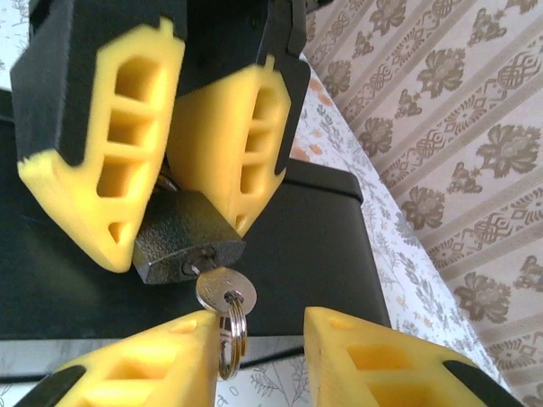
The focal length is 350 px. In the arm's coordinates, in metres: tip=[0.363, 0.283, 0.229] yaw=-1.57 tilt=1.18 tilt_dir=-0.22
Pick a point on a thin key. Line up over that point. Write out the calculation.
Thin key: at (223, 281)
Going straight down, the gripper lands at: (214, 357)
Error right in the picture ≈ -0.012 m (measured parallel to the ground, though from here the point appears right of the landing spot)
Error up in the picture ≈ 0.011 m
Picture right, in the arm's axes = (cos(yaw), sin(yaw)) = (cos(-1.57), sin(-1.57)) = (0.001, -1.000)
Picture up, in the arm's axes = (-sin(yaw), cos(yaw)) = (1.000, 0.001)
Move = error right × picture right + error up × picture up = -0.012 × (0.001, -1.000) + 0.011 × (1.000, 0.001) = (0.011, 0.012) m
Goal = tip + move = (0.363, 0.283) + (0.011, 0.012) = (0.374, 0.295) m
Distance to move = √(0.011² + 0.012²) = 0.016 m
Lined up to begin with (within 0.02 m)? 0.016 < 0.02, so yes
